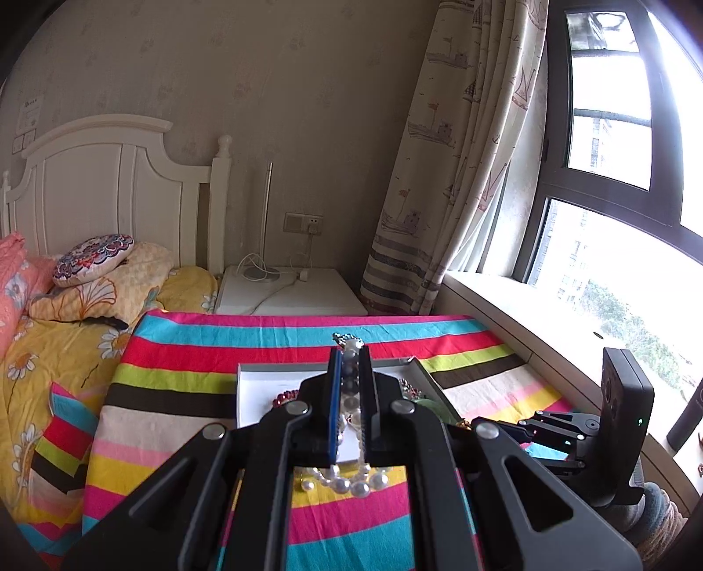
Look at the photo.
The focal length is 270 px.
**Question:** So how far away from us is pixel (209,249) in this picture?
**Answer:** 1.02 metres

**Question:** Could you estimate how far pixel (429,399) is from the camera?
**Answer:** 0.38 metres

**Question:** Measure the nightstand at (290,294) to pixel (429,399), straight line.
**Answer:** 0.70 metres

**Question:** Find the distance between the nightstand at (290,294) and the camera.
**Answer:** 0.97 metres

**Question:** Distance of pixel (343,162) from the lens?
**Answer:** 1.10 metres

**Question:** So how far away from us is pixel (383,276) in this picture?
**Answer:** 1.02 metres

**Question:** How much distance lies between pixel (558,364) and pixel (383,276), point to point?
**Answer:** 0.69 metres

**Question:** From the camera's point of view, which is nearer: pixel (421,246) or pixel (558,364)?
**Answer:** pixel (558,364)

